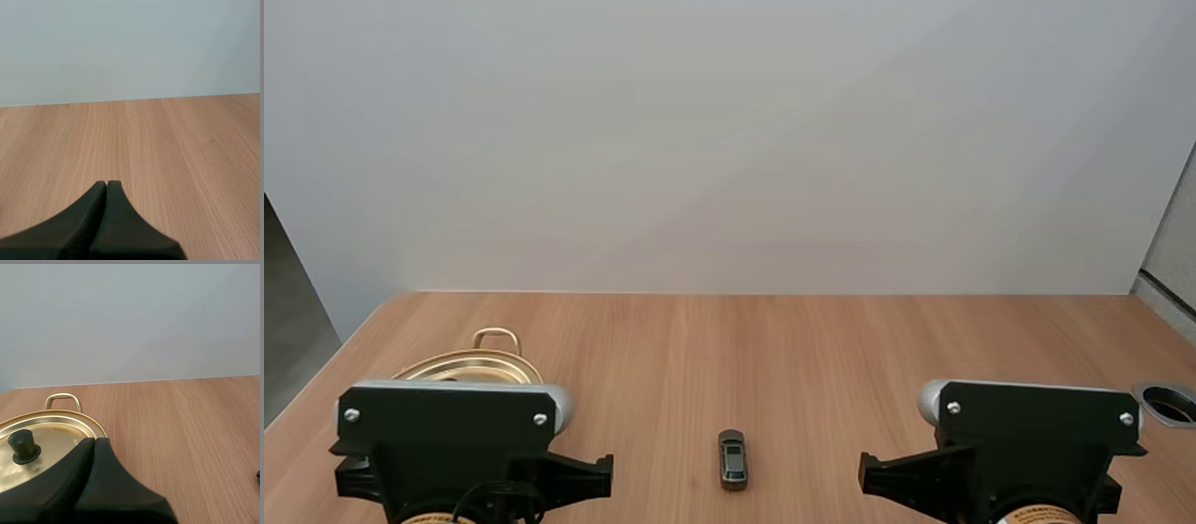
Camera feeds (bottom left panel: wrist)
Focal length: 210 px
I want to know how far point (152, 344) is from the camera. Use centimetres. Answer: 46.2
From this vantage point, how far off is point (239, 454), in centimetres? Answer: 29.3
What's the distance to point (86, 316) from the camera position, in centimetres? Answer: 43.4
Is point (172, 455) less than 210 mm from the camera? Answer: no
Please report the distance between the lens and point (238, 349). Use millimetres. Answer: 464
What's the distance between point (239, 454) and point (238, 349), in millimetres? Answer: 261
